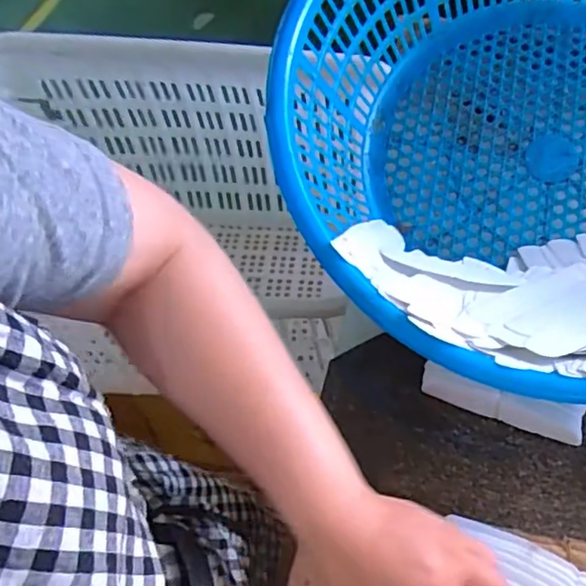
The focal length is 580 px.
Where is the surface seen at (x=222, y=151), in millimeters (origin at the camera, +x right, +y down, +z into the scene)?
(-112, -254, 1127)

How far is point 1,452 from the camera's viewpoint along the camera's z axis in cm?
21.9

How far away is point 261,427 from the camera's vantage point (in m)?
0.341

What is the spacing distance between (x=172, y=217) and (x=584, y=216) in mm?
411

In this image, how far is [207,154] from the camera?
113.8cm

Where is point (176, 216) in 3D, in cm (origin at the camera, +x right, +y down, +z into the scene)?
(-6.3, -4.4, 36.7)

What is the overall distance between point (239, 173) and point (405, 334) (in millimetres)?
785

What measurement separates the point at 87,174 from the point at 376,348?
30.0 centimetres

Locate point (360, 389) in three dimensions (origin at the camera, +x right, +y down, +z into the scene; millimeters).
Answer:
(63, 87, 513)

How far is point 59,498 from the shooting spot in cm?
23.1

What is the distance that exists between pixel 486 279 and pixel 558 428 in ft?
0.483

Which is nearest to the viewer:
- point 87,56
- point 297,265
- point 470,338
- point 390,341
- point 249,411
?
point 249,411

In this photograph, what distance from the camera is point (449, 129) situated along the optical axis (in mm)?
619

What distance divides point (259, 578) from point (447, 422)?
213 millimetres

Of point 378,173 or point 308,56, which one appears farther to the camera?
point 378,173

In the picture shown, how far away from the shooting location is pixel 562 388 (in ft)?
1.283

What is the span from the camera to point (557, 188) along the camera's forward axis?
56.7 cm

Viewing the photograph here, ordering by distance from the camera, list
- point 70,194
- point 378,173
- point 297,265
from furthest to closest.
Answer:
point 297,265 → point 378,173 → point 70,194

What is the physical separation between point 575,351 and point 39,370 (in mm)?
362

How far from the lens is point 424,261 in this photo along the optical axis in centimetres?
52.8

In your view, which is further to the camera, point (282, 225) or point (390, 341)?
point (282, 225)

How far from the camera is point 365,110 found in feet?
2.055

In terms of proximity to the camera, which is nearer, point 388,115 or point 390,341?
point 390,341
